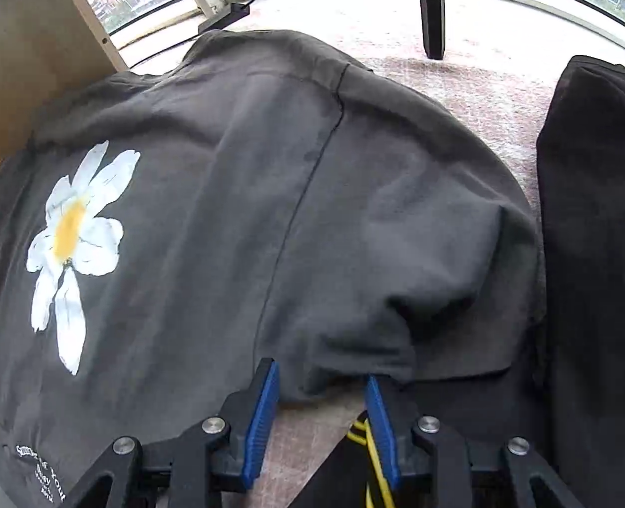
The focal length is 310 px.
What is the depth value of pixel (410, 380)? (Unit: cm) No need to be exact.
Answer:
Approx. 12 cm
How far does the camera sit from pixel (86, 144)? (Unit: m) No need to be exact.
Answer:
Approx. 0.25 m
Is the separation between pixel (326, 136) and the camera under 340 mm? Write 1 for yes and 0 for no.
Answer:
1
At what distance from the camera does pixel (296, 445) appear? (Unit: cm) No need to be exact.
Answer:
Approx. 13 cm
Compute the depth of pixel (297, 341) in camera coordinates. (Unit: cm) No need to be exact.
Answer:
Approx. 13 cm
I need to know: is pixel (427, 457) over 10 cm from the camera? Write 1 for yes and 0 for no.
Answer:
0
